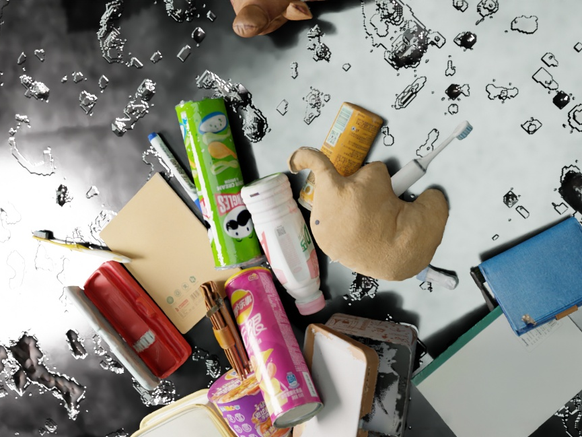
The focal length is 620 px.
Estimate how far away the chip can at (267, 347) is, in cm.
82.8
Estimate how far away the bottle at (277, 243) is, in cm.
84.8
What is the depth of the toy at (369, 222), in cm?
77.8
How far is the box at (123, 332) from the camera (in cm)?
93.6
